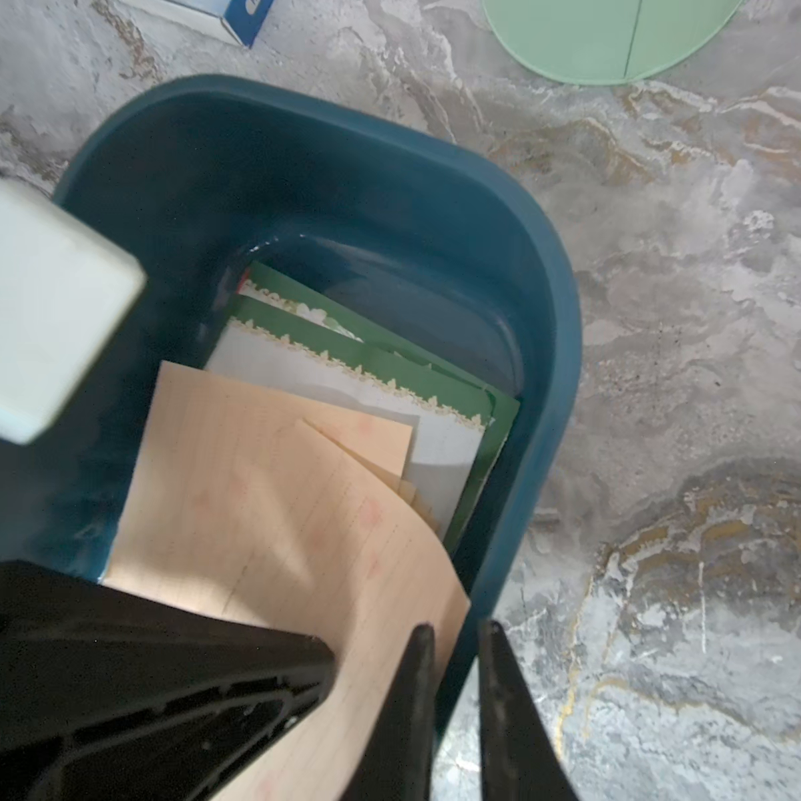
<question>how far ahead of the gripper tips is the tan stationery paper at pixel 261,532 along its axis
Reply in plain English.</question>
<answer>Approximately 4.8 cm.</answer>
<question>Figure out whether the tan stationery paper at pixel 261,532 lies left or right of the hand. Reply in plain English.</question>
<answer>Left, judging by the image.</answer>
